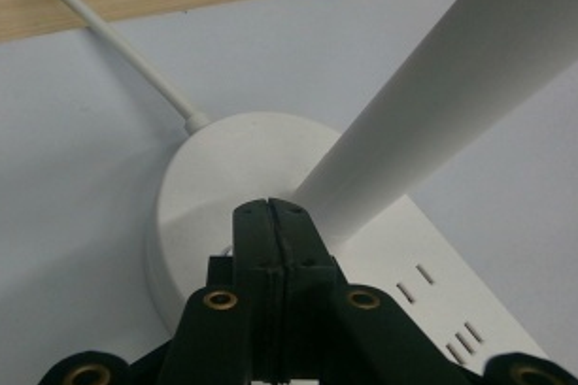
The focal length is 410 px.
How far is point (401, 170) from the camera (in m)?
0.09
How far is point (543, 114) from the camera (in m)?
0.28
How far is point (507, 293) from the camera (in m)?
0.19
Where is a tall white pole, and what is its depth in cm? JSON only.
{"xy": [518, 27], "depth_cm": 6.3}
